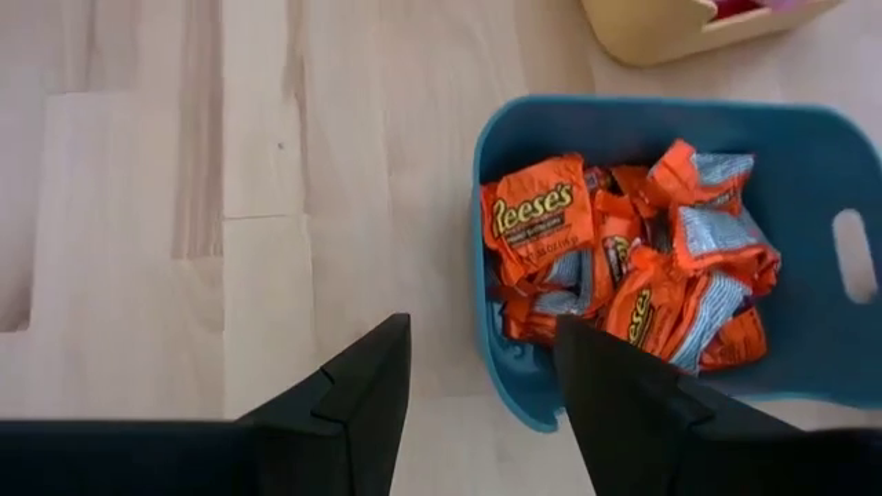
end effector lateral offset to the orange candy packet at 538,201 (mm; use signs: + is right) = +37
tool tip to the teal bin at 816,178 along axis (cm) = 14
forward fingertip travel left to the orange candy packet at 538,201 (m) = 0.12
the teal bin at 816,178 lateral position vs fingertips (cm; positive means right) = +19
